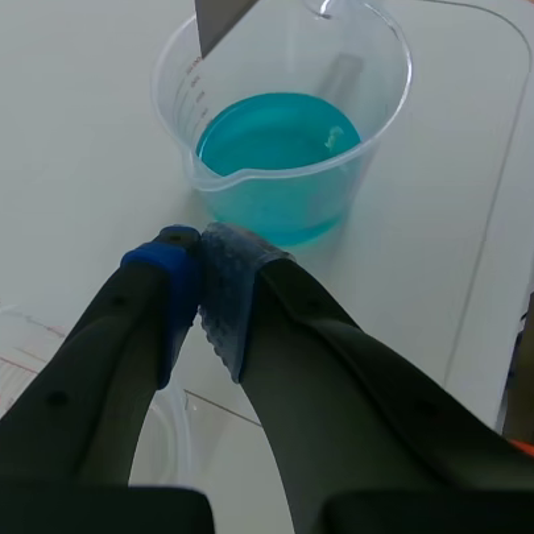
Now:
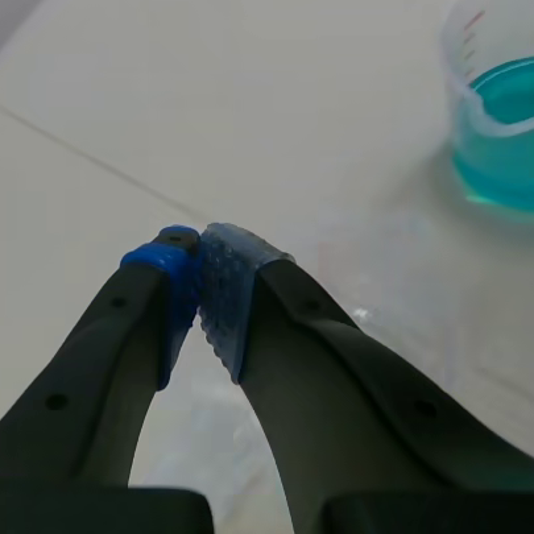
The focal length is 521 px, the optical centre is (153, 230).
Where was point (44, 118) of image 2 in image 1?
out of view
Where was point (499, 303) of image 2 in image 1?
hidden
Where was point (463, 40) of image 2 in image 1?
[184, 86]
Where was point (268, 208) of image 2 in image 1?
[29, 268]
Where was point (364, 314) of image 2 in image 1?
hidden
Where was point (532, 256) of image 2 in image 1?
hidden
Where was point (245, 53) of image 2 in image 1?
[0, 94]
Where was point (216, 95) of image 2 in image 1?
out of view
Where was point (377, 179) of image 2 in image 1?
[135, 226]
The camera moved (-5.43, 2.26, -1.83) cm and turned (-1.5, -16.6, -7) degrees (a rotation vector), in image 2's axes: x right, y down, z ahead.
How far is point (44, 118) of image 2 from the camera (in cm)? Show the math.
Same point in image 1: out of view, so can't triangulate
Depth by eye ≈ 43.6 cm
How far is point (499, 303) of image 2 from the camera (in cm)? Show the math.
Same point in image 1: hidden, so can't triangulate
Depth by eye ≈ 23.6 cm
